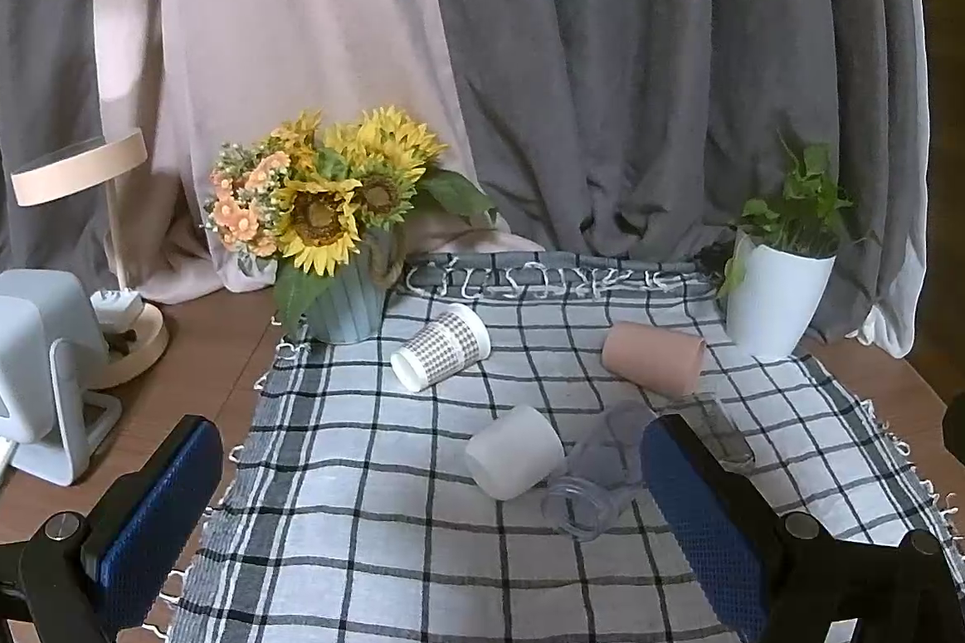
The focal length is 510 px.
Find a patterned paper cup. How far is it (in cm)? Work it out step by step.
Pixel: (453, 341)
Endpoints: (394, 372), (483, 324)
Size in the image = √((483 - 394)² + (372 - 324)²) = 101 px
True size ≈ 10.8 cm
Distance from the camera = focal length · true size / size in the image = 510 · 10.8 / 101 = 54.5 cm
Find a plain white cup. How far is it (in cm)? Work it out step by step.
Pixel: (509, 457)
Endpoints: (475, 480), (553, 426)
Size in the image = √((553 - 475)² + (480 - 426)²) = 95 px
True size ≈ 7.7 cm
Distance from the camera = focal length · true size / size in the image = 510 · 7.7 / 95 = 41.3 cm
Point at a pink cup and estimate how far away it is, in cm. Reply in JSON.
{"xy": [660, 360], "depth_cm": 49.3}
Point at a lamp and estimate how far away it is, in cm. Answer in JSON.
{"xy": [94, 161], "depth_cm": 44.0}
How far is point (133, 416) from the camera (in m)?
0.497
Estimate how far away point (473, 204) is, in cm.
62.4
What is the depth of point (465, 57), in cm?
62.8
